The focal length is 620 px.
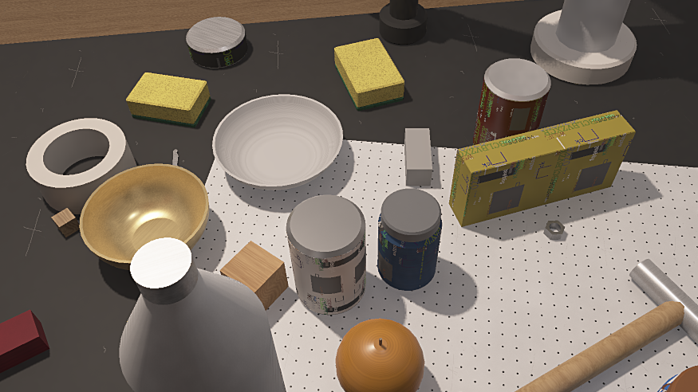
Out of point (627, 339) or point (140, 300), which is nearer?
point (140, 300)

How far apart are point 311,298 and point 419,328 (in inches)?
4.46

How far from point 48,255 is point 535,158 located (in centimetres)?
54.2

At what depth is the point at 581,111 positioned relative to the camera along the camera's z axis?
82.6cm

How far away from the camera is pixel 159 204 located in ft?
2.385

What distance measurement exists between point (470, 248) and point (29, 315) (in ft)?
1.506

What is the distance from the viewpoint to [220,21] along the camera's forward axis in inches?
36.08

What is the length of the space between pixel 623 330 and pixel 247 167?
0.453m

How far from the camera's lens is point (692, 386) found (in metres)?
0.448

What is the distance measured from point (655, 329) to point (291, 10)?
189.2cm

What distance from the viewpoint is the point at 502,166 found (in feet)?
2.111

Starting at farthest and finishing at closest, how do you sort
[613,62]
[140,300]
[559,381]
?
[613,62]
[559,381]
[140,300]

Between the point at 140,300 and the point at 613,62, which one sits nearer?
the point at 140,300

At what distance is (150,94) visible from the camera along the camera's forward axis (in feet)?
2.682

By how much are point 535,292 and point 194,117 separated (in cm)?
47.4

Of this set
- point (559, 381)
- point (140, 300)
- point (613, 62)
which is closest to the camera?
point (140, 300)

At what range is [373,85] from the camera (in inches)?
32.17

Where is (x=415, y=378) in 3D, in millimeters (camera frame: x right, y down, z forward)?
(57, 157, 537)

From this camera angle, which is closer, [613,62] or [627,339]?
[627,339]

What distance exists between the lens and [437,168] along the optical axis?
0.766m

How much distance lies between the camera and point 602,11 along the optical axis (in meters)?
0.800

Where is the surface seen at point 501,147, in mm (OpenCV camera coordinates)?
(160, -51, 658)

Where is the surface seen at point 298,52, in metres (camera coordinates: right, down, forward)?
(-0.074, -0.211, 0.921)
